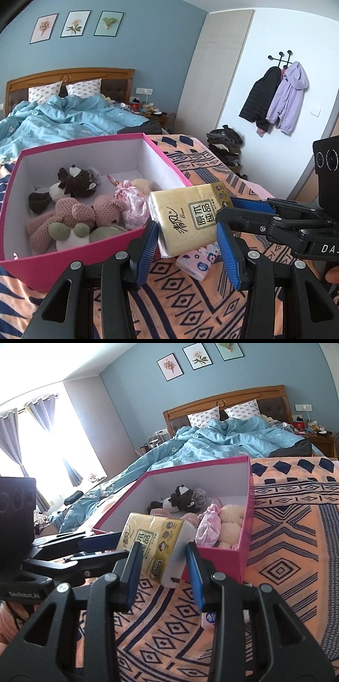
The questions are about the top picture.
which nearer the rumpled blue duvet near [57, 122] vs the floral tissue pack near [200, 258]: The floral tissue pack
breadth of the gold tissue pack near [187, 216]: 5 cm
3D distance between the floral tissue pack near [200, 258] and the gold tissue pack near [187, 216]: 15 cm
